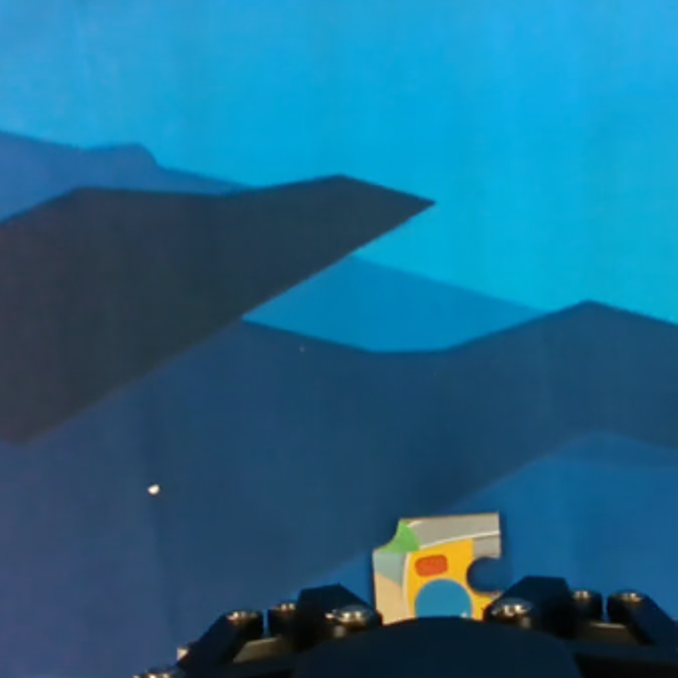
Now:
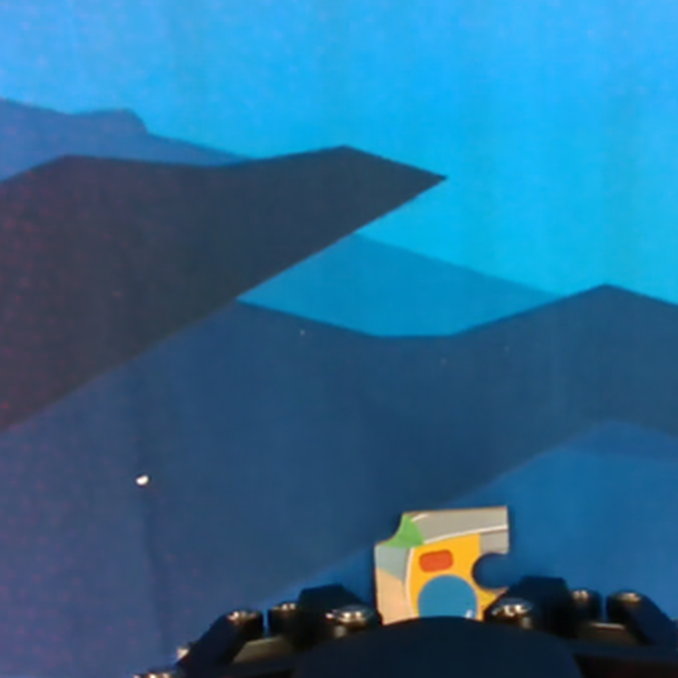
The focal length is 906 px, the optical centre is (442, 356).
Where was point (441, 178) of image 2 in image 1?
[430, 202]
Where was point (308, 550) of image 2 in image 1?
[309, 556]
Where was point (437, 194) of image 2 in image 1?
[427, 217]
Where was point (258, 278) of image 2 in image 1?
[260, 299]
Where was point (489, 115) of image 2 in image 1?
[474, 142]
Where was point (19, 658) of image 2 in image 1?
[38, 660]
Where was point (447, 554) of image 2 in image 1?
[442, 558]
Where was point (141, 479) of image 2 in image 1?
[153, 489]
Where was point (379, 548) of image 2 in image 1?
[377, 552]
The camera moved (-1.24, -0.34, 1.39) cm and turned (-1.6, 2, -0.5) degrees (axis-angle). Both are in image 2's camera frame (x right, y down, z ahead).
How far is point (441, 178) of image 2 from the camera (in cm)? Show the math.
In image 1: (430, 202)
Lens distortion: small
Without the rotation = (430, 202) rotated by (1.6, -2, 0.5) degrees = (400, 175)
Disparity in x = 400 - 441 = -41 px
Pixels from centre = 400 - 442 = -42 px
Depth = (focal length * move right - pixels from centre * move ahead) / disparity = (906 * (-1.24) - (-42) * 1.39) / (-41) = (-1123.44 - (-58.38)) / (-41) = -1065.06 / (-41) = 26.0 cm
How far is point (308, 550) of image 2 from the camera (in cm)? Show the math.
In image 1: (309, 556)
Lens distortion: small
Without the rotation = (309, 556) rotated by (1.6, -2, 0.5) degrees = (276, 529)
Disparity in x = 276 - 308 = -32 px
Pixels from centre = 276 - 442 = -166 px
Depth = (focal length * move right - pixels from centre * move ahead) / disparity = (906 * (-1.24) - (-166) * 1.39) / (-32) = (-1123.44 - (-230.74)) / (-32) = -892.7 / (-32) = 27.9 cm
